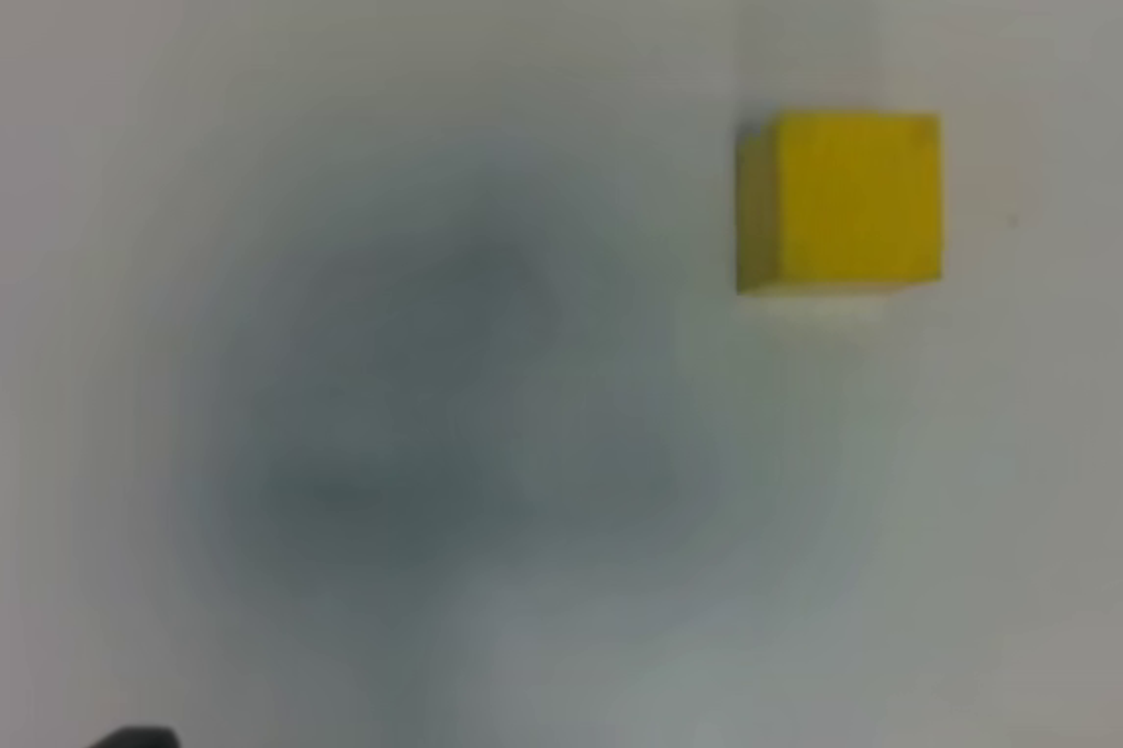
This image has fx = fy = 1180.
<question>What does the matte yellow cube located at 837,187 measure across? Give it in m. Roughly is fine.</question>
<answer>0.05 meters</answer>
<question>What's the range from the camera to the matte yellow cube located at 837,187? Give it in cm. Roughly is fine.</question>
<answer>28 centimeters</answer>
